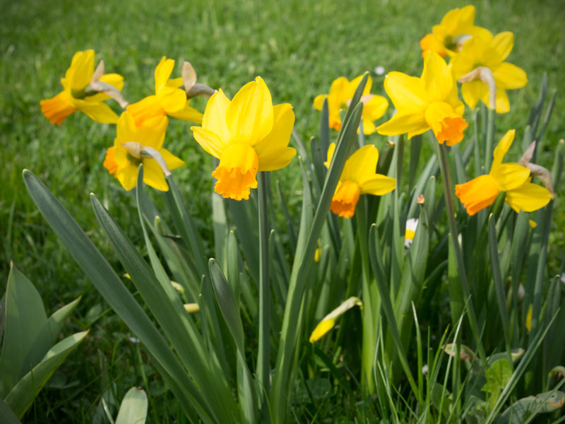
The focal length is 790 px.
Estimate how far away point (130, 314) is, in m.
0.482
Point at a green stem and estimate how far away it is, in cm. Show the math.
Location: (265, 301)
Edge pixels: (263, 172), (265, 420)
Apparent size = sqrt((265 - 263)^2 + (420 - 172)^2) = 248 px
Real size ≈ 15.8 cm
Distance = focal length * real size / apparent size = 790 * 15.8 / 248 = 50.3 cm
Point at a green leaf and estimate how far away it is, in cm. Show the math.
Location: (41, 374)
Edge pixels: (10, 408), (86, 331)
Apparent size = sqrt((86 - 10)^2 + (408 - 331)^2) = 108 px
Real size ≈ 7.3 cm
Distance = focal length * real size / apparent size = 790 * 7.3 / 108 = 53.4 cm
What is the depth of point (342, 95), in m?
0.628
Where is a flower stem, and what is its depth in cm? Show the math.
Location: (458, 246)
Edge pixels: (438, 143), (483, 359)
Apparent size = sqrt((483 - 438)^2 + (359 - 143)^2) = 221 px
Real size ≈ 14.9 cm
Distance = focal length * real size / apparent size = 790 * 14.9 / 221 = 53.3 cm
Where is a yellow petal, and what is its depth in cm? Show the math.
Location: (251, 112)
Edge pixels: (246, 141), (258, 76)
Apparent size = sqrt((258 - 246)^2 + (141 - 76)^2) = 66 px
Real size ≈ 3.8 cm
Distance = focal length * real size / apparent size = 790 * 3.8 / 66 = 45.5 cm
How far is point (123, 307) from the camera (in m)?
0.479
